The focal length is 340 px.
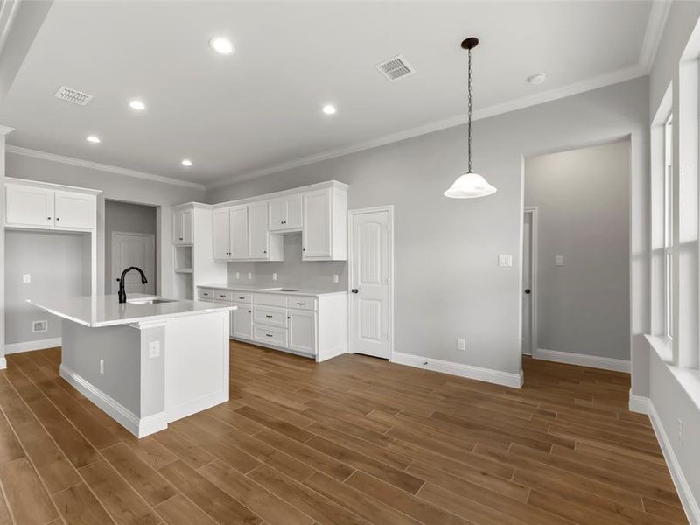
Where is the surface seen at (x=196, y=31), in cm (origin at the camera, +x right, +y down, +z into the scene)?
(-108, -162, 243)

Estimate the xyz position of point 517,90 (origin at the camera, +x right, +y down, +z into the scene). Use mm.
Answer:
(1594, -1635, 3270)

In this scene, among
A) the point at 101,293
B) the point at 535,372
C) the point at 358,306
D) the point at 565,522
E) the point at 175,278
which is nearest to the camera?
the point at 565,522

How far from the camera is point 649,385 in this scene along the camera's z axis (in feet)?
9.44

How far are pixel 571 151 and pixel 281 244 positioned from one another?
4.34 m

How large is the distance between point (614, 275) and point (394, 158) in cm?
301

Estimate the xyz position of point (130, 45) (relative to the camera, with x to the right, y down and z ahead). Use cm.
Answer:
(-164, -162, 258)

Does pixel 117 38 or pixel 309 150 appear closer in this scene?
pixel 117 38

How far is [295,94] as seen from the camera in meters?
3.34

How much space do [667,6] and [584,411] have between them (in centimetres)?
300

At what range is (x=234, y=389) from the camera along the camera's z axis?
3493mm

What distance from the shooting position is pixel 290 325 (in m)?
4.81

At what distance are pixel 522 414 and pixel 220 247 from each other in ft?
17.8

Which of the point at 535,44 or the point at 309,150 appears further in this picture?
the point at 309,150

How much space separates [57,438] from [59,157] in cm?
453

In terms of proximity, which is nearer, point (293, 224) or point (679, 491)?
point (679, 491)

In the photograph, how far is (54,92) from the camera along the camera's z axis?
3279 mm

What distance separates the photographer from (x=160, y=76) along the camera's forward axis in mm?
3001

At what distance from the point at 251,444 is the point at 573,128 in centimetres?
388

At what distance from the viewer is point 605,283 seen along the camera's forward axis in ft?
13.6

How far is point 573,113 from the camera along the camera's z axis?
3236 mm

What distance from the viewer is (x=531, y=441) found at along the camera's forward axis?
8.13ft

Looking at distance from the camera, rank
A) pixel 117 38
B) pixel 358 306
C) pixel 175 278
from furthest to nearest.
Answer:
pixel 175 278
pixel 358 306
pixel 117 38
